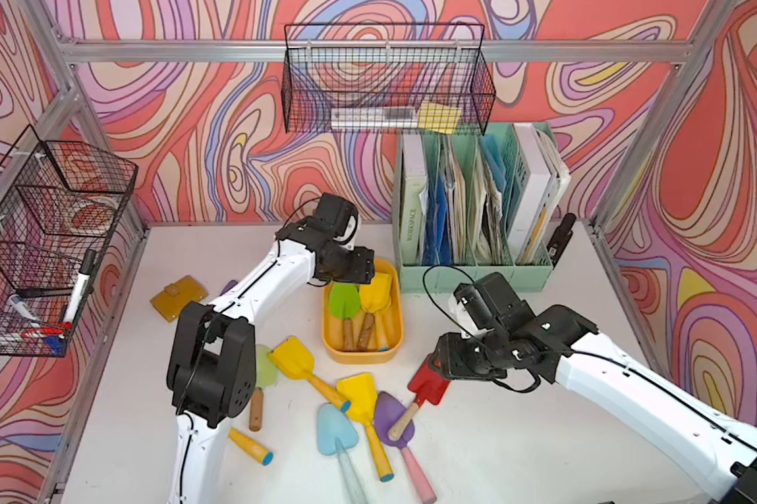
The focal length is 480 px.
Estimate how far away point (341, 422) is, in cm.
88.9
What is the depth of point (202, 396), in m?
0.571
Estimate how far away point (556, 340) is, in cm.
55.1
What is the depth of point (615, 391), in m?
0.495
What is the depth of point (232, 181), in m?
1.174
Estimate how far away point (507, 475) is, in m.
0.851
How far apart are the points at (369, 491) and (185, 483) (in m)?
0.339
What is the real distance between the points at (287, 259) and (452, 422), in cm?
48.3
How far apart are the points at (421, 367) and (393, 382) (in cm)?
6.3
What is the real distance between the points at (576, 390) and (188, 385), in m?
0.446
